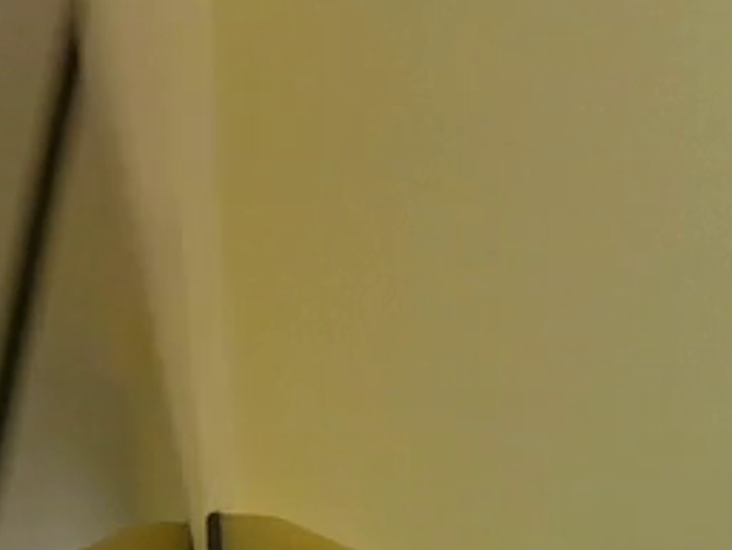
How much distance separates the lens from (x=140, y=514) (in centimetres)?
13.9

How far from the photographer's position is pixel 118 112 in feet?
0.424

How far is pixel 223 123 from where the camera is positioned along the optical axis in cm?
13.9

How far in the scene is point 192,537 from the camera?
0.287ft

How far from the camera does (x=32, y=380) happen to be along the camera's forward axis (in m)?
0.124

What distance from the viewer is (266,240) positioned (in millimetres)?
139
